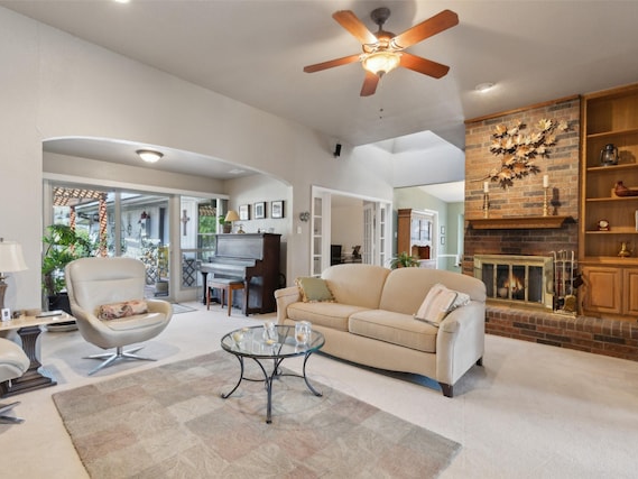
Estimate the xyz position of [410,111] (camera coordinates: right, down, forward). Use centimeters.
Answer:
(126, -174, 456)

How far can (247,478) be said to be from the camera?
167 cm

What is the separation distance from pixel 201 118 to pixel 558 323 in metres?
4.88

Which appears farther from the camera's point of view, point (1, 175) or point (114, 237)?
point (114, 237)

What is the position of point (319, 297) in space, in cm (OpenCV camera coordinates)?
(0, 67, 383)

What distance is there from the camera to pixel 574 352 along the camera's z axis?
368cm

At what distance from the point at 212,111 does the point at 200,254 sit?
3513mm

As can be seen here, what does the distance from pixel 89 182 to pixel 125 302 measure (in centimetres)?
289

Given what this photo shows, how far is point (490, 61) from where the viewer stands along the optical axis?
332cm

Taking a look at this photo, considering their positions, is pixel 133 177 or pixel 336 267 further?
pixel 133 177

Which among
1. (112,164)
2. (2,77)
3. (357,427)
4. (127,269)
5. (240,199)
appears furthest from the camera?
(240,199)

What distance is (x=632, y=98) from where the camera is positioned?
4007 mm

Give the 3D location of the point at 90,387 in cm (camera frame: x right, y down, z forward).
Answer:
(-181, 117, 266)

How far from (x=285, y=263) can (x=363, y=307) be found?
7.55 ft

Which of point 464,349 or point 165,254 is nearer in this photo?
point 464,349

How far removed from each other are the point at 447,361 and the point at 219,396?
1748mm

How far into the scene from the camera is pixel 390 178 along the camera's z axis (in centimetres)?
726

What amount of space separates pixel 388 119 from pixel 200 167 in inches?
132

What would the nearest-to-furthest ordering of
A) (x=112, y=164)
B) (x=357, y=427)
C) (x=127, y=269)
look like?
(x=357, y=427), (x=127, y=269), (x=112, y=164)

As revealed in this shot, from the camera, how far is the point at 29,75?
2.84m

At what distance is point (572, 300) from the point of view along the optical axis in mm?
4048

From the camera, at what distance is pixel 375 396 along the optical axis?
101 inches

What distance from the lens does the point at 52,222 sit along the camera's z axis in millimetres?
5188
